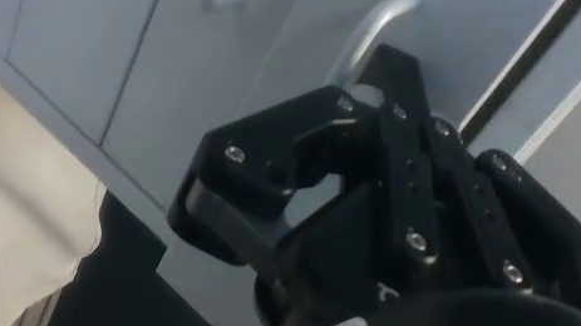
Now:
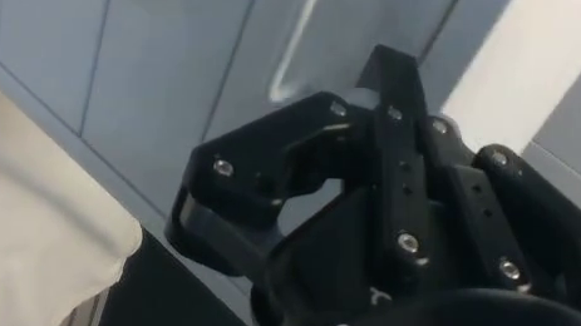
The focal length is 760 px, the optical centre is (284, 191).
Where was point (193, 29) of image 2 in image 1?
[248, 48]
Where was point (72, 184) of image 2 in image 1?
[41, 184]
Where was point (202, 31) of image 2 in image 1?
[258, 51]
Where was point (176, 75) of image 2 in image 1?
[222, 92]
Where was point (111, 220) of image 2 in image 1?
[74, 219]
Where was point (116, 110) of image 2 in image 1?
[146, 122]
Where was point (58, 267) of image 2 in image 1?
[16, 267]
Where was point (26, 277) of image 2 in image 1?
out of view
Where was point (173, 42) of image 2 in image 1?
[223, 58]
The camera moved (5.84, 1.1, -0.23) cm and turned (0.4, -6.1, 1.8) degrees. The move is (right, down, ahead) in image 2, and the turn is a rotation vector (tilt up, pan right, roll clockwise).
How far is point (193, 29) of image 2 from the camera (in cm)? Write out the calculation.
In image 1: (248, 48)
Lens distortion: small
Without the rotation = (248, 48) rotated by (-0.4, 6.1, -1.8) degrees = (325, 53)
Disparity in x = 325 - 193 = 132 px
Pixels from centre = 325 - 284 = 41 px
Depth = (focal length * move right - pixels from centre * move ahead) / disparity = (760 * 5.84 - 41 * (-0.23)) / 132 = (4438.4 - (-9.43)) / 132 = 4447.83 / 132 = 33.7 cm
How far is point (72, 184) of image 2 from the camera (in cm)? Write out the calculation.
In image 1: (41, 184)
Lens distortion: small
Without the rotation = (41, 184) rotated by (-0.4, 6.1, -1.8) degrees = (128, 196)
Disparity in x = 128 - 72 = 56 px
Pixels from centre = 128 - 284 = -156 px
Depth = (focal length * move right - pixels from centre * move ahead) / disparity = (760 * 5.84 - (-156) * (-0.23)) / 56 = (4438.4 - 35.88) / 56 = 4402.52 / 56 = 78.6 cm
